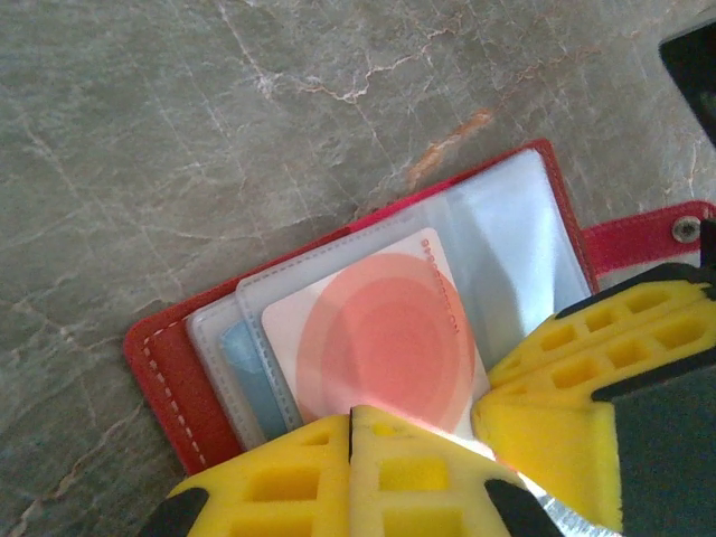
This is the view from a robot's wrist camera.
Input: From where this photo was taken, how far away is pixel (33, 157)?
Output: 78 mm
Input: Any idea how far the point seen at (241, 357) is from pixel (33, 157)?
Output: 53 mm
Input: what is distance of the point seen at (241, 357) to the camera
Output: 89 mm
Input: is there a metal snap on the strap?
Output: yes, there is one
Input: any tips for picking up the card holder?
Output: Grip it gently by its stiff cover rather than the loose plastic sleeves, so they don't bend or tear.
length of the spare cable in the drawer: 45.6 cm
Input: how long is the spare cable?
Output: 45.6 cm
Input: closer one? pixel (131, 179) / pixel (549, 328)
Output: pixel (131, 179)
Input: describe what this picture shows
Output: An open red card holder with clear plastic sleeves and a card with circles on it lies on a grey-green marbled surface, with yellow gripper fingers over it.
